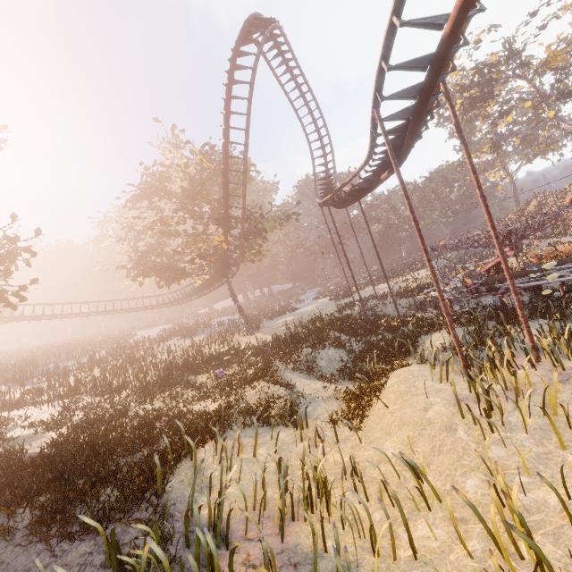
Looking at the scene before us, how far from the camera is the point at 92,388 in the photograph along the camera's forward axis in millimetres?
17109

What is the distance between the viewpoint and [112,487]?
7.40m

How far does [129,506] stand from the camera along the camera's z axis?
6500mm

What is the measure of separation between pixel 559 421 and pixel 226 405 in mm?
10101

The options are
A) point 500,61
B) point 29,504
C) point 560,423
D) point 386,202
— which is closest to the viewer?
point 560,423

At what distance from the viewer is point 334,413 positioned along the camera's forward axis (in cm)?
1109

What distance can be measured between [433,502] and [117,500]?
680 centimetres

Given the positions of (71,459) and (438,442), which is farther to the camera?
(71,459)

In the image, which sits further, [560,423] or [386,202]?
[386,202]

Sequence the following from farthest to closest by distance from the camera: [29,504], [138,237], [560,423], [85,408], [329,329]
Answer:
1. [138,237]
2. [329,329]
3. [85,408]
4. [29,504]
5. [560,423]

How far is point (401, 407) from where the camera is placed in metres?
9.05

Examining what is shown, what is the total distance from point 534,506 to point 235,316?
4905 centimetres

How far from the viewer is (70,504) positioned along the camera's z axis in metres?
6.89

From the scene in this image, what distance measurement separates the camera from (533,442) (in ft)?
19.0

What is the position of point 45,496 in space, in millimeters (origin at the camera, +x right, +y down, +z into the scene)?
(-6001, 5244, 7125)

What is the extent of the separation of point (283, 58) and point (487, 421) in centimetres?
2921

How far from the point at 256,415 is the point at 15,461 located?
7.97 m

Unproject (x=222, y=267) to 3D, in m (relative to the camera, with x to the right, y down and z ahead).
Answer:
(-6.10, -1.75, 27.31)

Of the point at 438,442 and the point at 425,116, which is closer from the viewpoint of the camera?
the point at 438,442

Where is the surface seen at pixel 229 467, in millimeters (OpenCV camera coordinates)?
(-1532, 4911, 7723)

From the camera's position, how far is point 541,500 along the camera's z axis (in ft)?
15.0

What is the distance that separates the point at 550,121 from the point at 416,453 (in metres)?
75.3

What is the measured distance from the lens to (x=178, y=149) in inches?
1125
